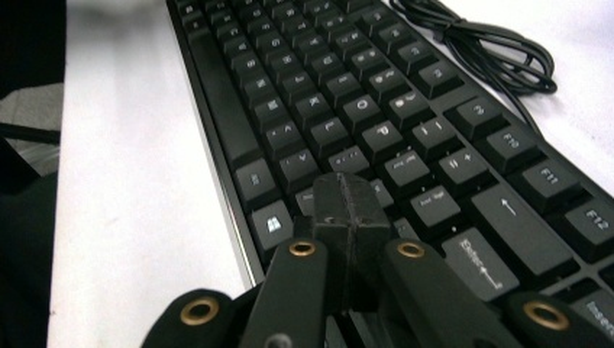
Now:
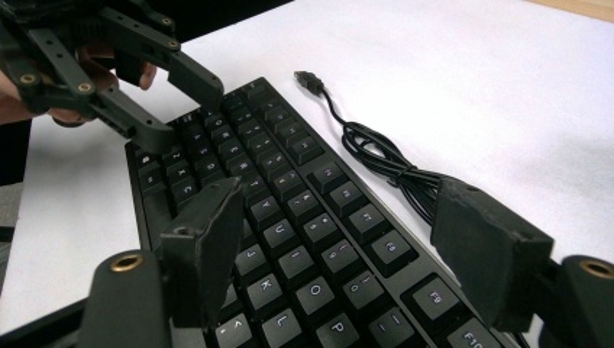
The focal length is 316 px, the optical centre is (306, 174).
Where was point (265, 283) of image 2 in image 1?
[313, 101]
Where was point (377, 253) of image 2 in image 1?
[423, 78]
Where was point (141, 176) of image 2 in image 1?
[185, 23]
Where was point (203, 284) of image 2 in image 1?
on the gripper
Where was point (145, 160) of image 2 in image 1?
[188, 10]
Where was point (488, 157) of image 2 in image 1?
[542, 20]
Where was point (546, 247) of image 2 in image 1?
on the gripper
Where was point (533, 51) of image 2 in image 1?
out of view
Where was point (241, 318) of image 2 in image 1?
[290, 125]
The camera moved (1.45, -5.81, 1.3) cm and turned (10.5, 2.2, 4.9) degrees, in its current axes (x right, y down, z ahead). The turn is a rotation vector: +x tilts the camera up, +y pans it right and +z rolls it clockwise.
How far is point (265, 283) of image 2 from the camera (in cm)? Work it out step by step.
Match in image 1: (313, 101)
Lens distortion: small
Corrected for the turn = (313, 101) rotated by (-10.5, -2.2, -4.9) degrees = (297, 160)
Parallax in y = 160 - 283 = -123 px
Pixels from centre = 160 - 174 = -14 px
Depth = (focal length * move down - pixels from centre * move ahead) / parallax = (316 * (-5.81) - (-14) * 1.3) / (-123) = (-1835.96 - (-18.2)) / (-123) = -1817.76 / (-123) = 14.8 cm
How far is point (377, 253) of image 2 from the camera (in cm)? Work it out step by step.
Match in image 1: (423, 78)
Lens distortion: small
Corrected for the turn = (423, 78) rotated by (-10.5, -2.2, -4.9) degrees = (399, 131)
Parallax in y = 131 - 253 = -122 px
Pixels from centre = 131 - 174 = -43 px
Depth = (focal length * move down - pixels from centre * move ahead) / parallax = (316 * (-5.81) - (-43) * 1.3) / (-122) = (-1835.96 - (-55.9)) / (-122) = -1780.06 / (-122) = 14.6 cm
